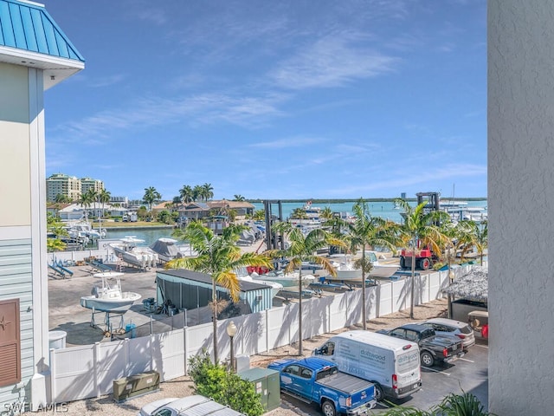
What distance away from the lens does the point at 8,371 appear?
12000mm

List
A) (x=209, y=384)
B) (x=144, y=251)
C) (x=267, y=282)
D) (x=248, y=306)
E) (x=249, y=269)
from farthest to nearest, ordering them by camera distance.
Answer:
(x=144, y=251) → (x=249, y=269) → (x=267, y=282) → (x=248, y=306) → (x=209, y=384)

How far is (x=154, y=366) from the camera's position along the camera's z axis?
14344 mm

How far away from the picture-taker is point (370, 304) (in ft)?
72.9

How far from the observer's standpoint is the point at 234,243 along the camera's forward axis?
14.7m

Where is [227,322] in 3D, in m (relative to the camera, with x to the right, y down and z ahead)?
(-1.76, 4.07, 16.05)

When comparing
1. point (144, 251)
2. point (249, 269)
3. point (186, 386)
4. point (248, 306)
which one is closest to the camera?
point (186, 386)

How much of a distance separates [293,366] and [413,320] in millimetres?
10637

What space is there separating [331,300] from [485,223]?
70.8 feet

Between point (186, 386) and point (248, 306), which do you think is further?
point (248, 306)

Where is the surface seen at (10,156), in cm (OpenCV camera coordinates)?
(-712, -138, 1211)

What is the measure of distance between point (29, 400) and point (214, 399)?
5253 mm

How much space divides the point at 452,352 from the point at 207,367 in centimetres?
882

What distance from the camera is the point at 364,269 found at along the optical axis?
65.6 ft

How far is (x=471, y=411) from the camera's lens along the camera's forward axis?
4.59m

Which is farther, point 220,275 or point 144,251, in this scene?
point 144,251

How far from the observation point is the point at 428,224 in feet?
83.3

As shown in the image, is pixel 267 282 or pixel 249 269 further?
pixel 249 269

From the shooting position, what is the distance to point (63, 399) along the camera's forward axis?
41.9 feet

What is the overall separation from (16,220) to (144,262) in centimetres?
2725

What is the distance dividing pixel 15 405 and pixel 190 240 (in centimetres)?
639

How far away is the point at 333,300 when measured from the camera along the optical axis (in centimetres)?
2008

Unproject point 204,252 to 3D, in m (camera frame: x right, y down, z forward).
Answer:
(-2.27, 1.40, 14.23)
